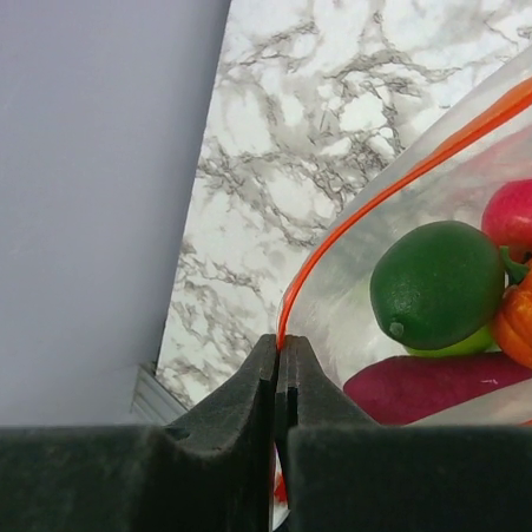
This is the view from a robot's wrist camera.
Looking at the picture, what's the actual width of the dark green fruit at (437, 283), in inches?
2.8 inches
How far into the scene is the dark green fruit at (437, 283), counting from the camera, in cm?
22.8 centimeters
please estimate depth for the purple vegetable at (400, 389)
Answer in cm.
27.3 centimeters
